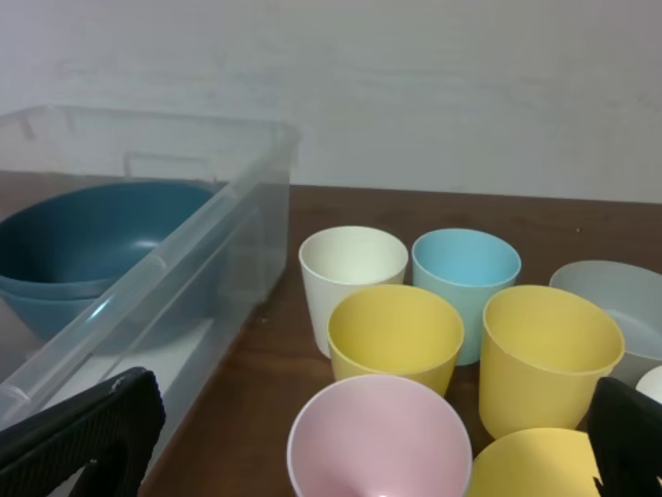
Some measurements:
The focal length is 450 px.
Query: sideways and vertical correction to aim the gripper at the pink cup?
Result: right by 0.5 centimetres, then down by 11.6 centimetres
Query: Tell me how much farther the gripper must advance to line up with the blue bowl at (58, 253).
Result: 25.1 centimetres
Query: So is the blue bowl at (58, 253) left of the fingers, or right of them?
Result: left
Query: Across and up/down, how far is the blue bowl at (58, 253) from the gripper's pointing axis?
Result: left by 25.3 centimetres, then down by 8.3 centimetres
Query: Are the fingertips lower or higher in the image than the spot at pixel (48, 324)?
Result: lower
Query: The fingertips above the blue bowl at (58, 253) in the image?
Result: no
